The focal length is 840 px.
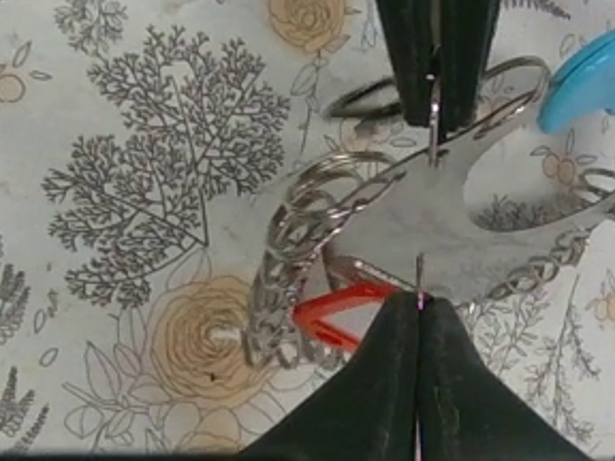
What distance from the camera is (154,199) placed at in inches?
9.65

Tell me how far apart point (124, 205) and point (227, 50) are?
5.4 centimetres

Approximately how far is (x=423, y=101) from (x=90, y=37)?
12.4 centimetres

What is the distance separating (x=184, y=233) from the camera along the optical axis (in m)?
0.249

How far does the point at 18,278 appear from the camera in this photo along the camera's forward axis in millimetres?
231

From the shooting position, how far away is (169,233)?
247mm

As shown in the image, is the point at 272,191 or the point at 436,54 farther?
the point at 272,191

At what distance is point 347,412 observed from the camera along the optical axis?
92mm

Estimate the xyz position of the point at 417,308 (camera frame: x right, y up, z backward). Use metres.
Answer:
(0.018, -0.013, -0.136)

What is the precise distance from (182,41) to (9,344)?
95 mm

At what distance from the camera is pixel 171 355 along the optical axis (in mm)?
249

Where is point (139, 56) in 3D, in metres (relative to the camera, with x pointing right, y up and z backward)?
(-0.046, 0.049, -0.240)

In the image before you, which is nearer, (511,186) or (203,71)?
(203,71)

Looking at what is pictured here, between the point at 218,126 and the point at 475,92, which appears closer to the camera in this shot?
the point at 475,92

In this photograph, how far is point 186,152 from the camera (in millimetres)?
248

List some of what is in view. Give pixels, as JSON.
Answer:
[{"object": "red tag", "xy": [338, 314]}]

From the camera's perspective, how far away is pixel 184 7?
245mm

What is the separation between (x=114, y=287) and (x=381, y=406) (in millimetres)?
160
